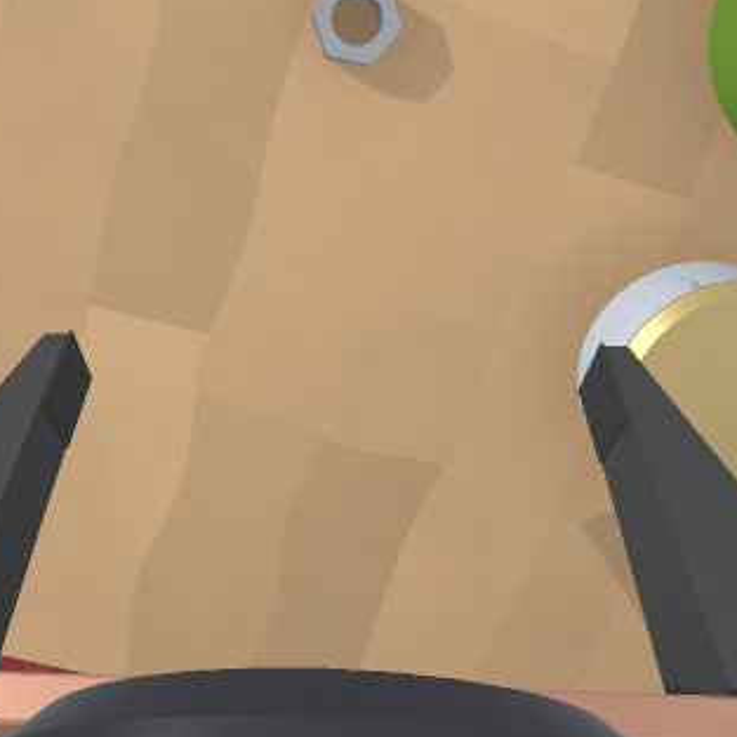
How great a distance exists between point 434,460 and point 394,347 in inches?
2.06

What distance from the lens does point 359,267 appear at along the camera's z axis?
0.244 m

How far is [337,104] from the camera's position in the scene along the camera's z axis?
8.64 inches

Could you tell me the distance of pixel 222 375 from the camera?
0.835 feet

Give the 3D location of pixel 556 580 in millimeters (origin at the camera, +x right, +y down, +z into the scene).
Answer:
(80, 89, 309)

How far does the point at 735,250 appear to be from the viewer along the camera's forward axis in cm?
25.8

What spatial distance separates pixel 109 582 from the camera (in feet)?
0.937

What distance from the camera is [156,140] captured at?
217mm

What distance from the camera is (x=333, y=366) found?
0.847 feet

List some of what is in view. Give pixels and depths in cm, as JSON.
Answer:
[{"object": "can", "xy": [731, 361], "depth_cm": 23.6}]

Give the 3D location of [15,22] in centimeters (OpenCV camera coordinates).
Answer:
(-11.8, -11.5, 19.7)

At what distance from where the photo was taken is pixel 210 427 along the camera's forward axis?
10.34 inches
